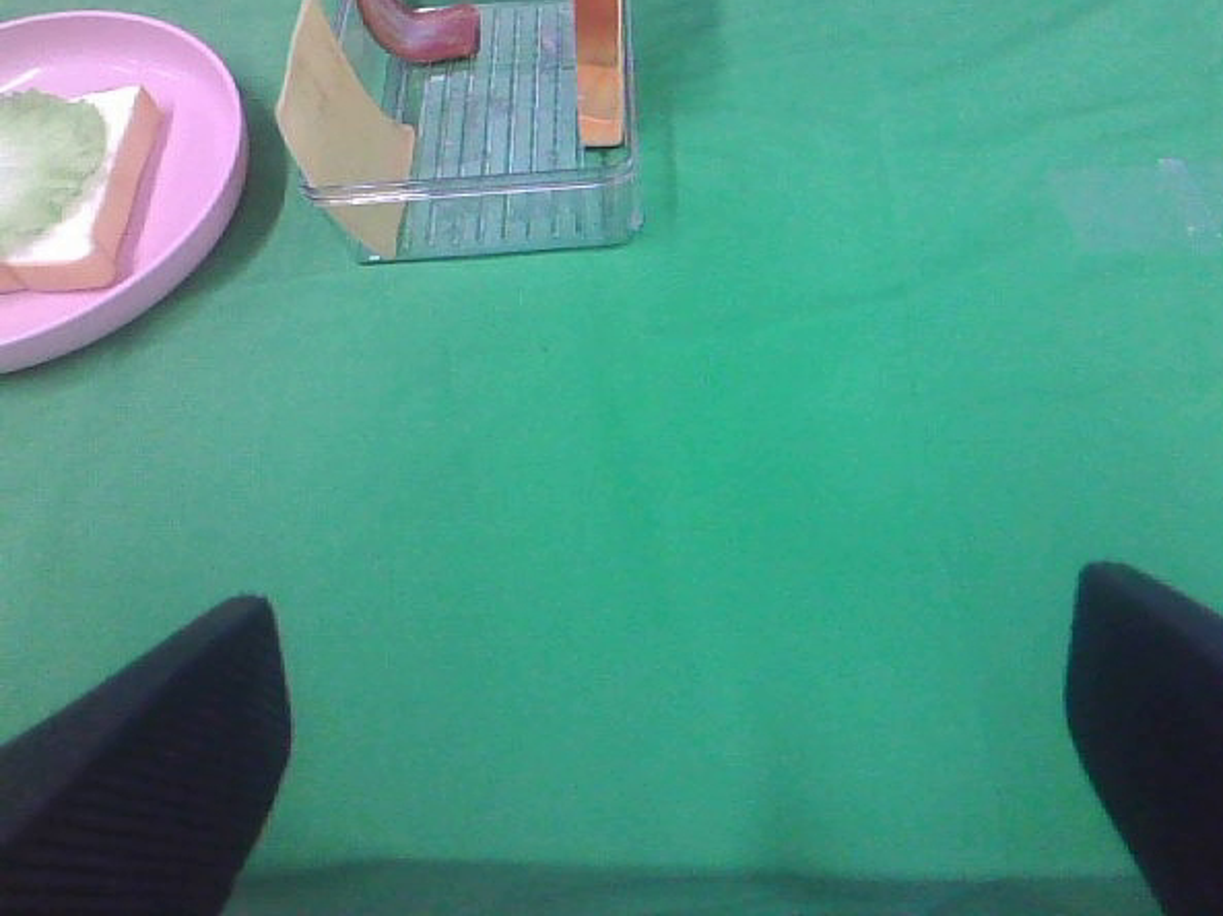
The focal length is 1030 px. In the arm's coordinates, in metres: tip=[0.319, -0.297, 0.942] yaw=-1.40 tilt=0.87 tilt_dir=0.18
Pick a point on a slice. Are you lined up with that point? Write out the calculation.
Slice: pixel (75, 254)
Going straight down, the gripper lands at: (644, 836)
Offset right in the picture ≈ -0.229 m
Offset up in the picture ≈ 0.218 m
Picture right, in the arm's axes = (cos(yaw), sin(yaw)) = (cos(-1.40), sin(-1.40)) = (0.170, -0.985)
Picture up, in the arm's axes = (-sin(yaw), cos(yaw)) = (0.985, 0.170)
Move = offset right × picture right + offset up × picture up = -0.229 × (0.170, -0.985) + 0.218 × (0.985, 0.170) = (0.176, 0.263) m
Target = tip + move = (0.319, -0.297) + (0.176, 0.263) = (0.495, -0.034) m
Distance to move = √(0.176² + 0.263²) = 0.316 m
Lined up (within 0.02 m)? 0.316 ≥ 0.02, so no
